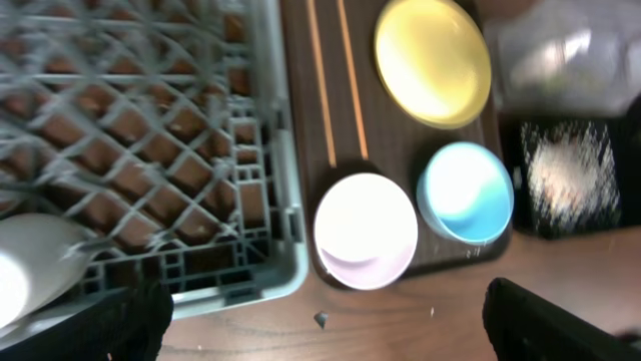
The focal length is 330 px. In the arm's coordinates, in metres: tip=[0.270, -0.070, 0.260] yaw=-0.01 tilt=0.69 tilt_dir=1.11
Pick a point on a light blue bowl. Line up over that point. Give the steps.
Light blue bowl: at (464, 191)
Going straight down, the gripper lands at: (236, 249)
Error right in the picture ≈ 0.297 m
Error up in the picture ≈ 0.074 m
Picture right, in the arm's axes = (cos(yaw), sin(yaw)) = (cos(-0.01), sin(-0.01)) = (1.000, -0.010)
Picture up, in the arm's axes = (-sin(yaw), cos(yaw)) = (0.010, 1.000)
Move = error right × picture right + error up × picture up = 0.297 × (1.000, -0.010) + 0.074 × (0.010, 1.000) = (0.298, 0.071) m
Goal = tip + move = (0.270, -0.070) + (0.298, 0.071) = (0.568, 0.001) m
Length of the move = √(0.298² + 0.071²) = 0.306 m
Lined up before moving (within 0.02 m)? 0.306 ≥ 0.02, so no
